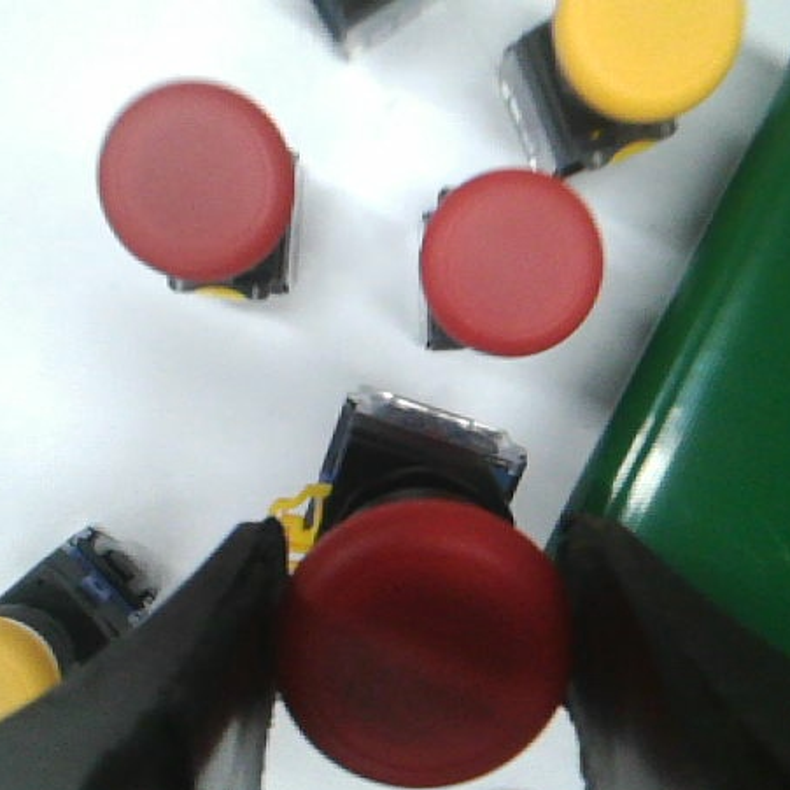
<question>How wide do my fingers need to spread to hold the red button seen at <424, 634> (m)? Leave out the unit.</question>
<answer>0.038</answer>
